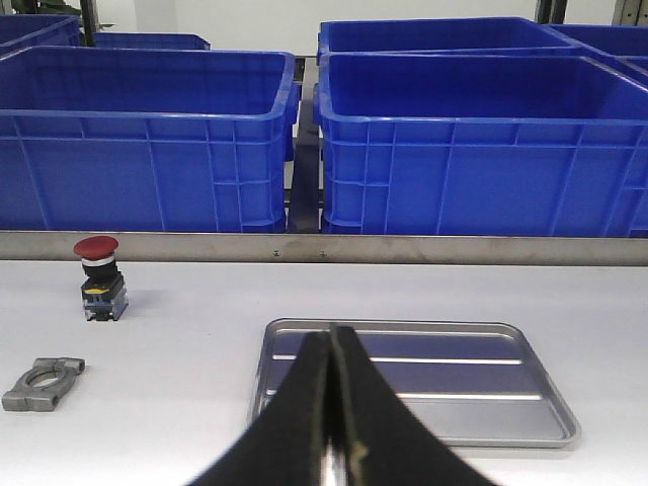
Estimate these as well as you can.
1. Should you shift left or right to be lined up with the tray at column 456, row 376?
right
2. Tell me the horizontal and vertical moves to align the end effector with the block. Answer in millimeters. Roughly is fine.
left by 227 / down by 183
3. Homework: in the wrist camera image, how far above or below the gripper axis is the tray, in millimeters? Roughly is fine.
down by 186
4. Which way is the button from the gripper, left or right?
left
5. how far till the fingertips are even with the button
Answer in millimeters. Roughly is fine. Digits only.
326
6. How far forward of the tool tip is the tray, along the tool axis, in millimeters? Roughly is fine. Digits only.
249
